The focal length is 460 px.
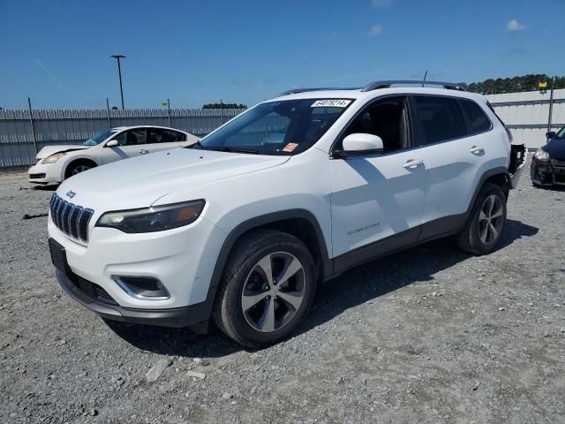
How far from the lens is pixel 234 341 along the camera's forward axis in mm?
3307

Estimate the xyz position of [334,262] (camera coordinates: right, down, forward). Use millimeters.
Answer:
(394, 387, 3518)

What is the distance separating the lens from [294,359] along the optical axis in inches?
122

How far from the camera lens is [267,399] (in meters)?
2.67

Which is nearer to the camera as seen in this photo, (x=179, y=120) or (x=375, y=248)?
(x=375, y=248)

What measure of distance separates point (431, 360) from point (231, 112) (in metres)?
20.2

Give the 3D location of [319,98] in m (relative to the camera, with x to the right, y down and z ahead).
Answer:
(0.32, -0.99, 4.03)

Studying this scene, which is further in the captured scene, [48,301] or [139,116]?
[139,116]

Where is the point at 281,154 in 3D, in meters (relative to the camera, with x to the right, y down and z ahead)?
(-0.01, -0.43, 3.41)

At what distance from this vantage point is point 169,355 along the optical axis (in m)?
3.19

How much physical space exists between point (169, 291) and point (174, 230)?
14.8 inches

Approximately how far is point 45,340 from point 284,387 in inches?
73.3

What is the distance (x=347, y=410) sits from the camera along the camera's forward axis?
2559mm

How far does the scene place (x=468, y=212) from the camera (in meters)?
4.71

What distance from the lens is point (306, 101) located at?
4109mm

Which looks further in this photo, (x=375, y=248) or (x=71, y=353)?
(x=375, y=248)

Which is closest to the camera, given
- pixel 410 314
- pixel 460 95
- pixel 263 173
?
pixel 263 173

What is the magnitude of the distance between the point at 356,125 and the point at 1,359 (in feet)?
10.2

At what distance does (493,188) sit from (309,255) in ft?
9.05

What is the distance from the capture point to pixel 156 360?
3.12 meters

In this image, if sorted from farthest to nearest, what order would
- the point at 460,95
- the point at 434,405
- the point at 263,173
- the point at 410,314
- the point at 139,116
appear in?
the point at 139,116, the point at 460,95, the point at 410,314, the point at 263,173, the point at 434,405

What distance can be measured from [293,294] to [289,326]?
229mm

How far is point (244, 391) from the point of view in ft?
9.04
